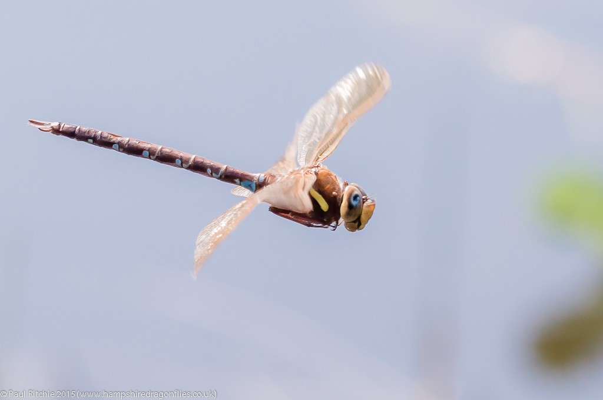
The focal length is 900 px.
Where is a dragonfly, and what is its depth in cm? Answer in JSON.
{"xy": [285, 177], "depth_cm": 17.4}
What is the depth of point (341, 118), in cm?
19.1
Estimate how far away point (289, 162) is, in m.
0.184
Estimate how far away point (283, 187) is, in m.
0.169
